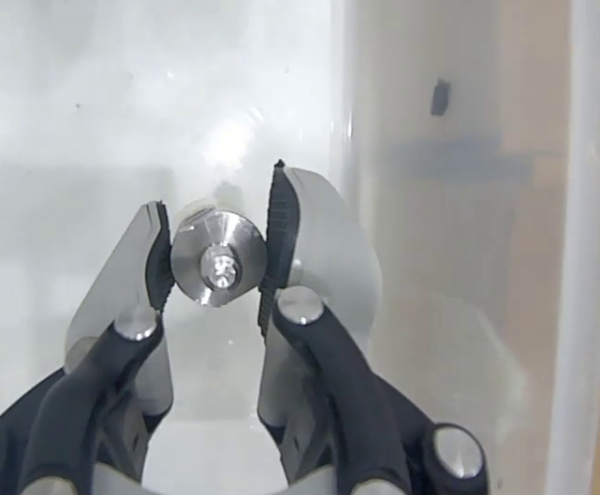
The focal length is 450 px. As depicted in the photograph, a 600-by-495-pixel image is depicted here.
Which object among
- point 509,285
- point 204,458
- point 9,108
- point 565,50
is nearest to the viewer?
point 565,50

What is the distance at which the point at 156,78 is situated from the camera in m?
0.16

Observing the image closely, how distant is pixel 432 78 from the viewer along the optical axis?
0.423 ft

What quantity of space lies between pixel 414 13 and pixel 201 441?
176 millimetres

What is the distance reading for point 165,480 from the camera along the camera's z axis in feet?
0.60

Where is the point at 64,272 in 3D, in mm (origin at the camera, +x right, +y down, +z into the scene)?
(-89, 10, 159)

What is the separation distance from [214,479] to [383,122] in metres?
0.16

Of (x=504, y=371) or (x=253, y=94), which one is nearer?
(x=504, y=371)

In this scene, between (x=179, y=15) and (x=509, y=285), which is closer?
(x=509, y=285)

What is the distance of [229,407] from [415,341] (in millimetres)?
82

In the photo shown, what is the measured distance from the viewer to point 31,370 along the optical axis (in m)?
0.16

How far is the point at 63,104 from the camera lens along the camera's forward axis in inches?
5.86

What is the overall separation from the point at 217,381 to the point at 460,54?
0.14m

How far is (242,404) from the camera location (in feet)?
0.61

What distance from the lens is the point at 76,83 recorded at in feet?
0.49

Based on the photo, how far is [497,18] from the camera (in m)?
0.10

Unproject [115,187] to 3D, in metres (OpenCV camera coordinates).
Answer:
(-0.069, -0.022, 0.159)
